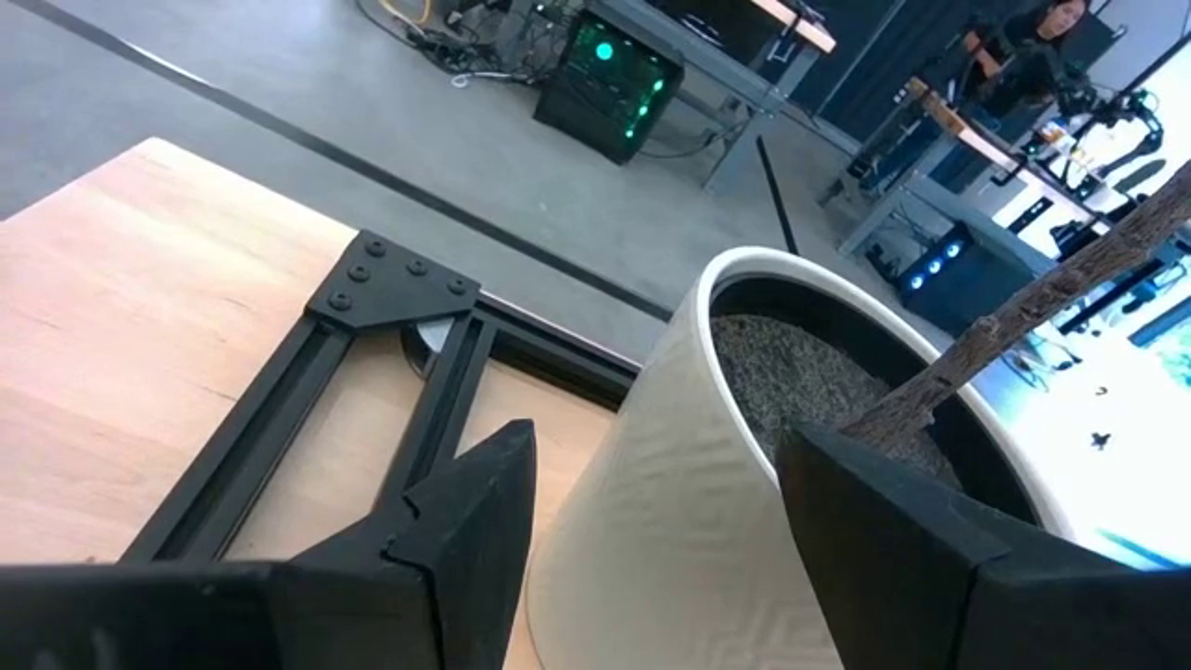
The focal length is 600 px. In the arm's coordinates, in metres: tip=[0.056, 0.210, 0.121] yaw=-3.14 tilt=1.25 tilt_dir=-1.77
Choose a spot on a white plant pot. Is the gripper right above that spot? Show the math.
White plant pot: pixel (747, 464)
Spot straight below the gripper: below the picture
Offset right in the picture ≈ 0.023 m
Offset up in the picture ≈ 0.005 m
Picture right, in the arm's axes = (cos(yaw), sin(yaw)) = (cos(-3.14), sin(-3.14)) = (-1.000, -0.002)
Picture up, in the arm's axes = (-sin(yaw), cos(yaw)) = (0.002, -1.000)
Move = offset right * picture right + offset up * picture up = 0.023 * (-1.000, -0.002) + 0.005 * (0.002, -1.000) = (-0.023, -0.005) m
Target = tip + move = (0.056, 0.210) + (-0.023, -0.005) = (0.033, 0.205) m
Distance to move = sqrt((-0.023)^2 + (-0.005)^2) = 0.024 m
Lined up (within 0.02 m)? 0.024 >= 0.02, so no
